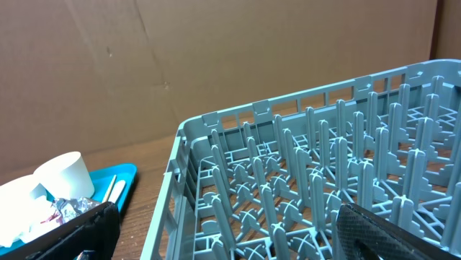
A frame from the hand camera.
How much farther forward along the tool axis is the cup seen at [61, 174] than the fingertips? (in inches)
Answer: 9.7 in.
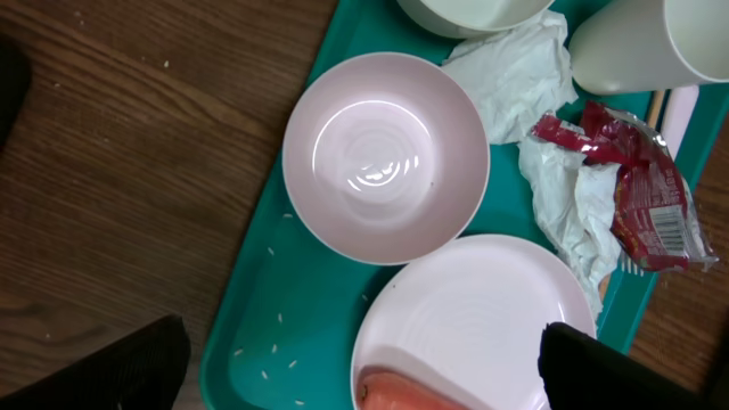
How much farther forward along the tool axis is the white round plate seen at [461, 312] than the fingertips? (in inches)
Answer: 5.5 in.
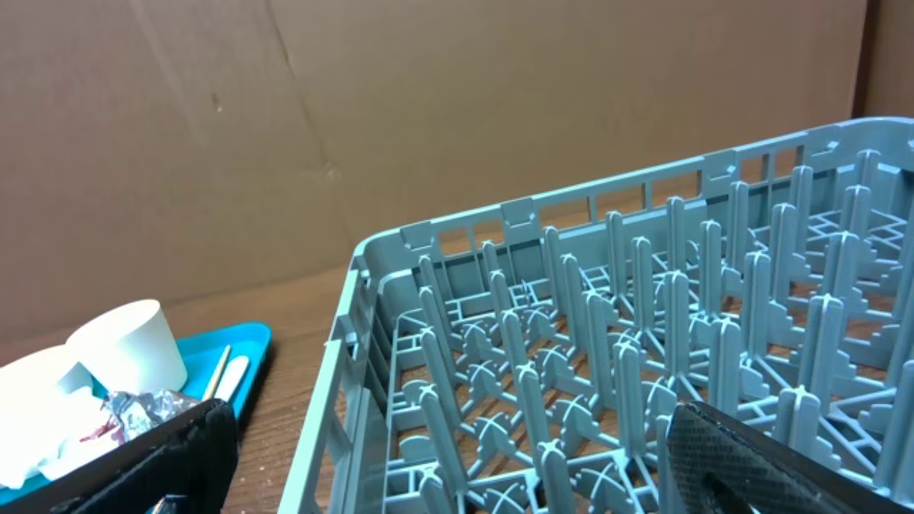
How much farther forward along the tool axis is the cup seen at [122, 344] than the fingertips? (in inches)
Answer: 9.7 in.
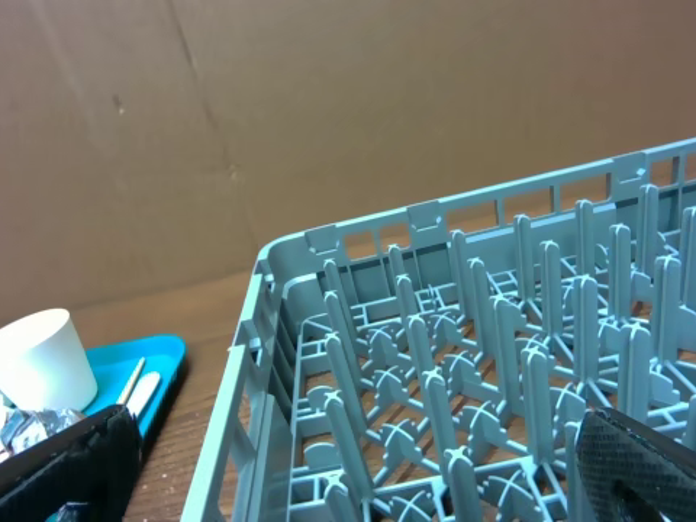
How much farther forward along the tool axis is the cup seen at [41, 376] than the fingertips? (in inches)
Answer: 9.9 in.
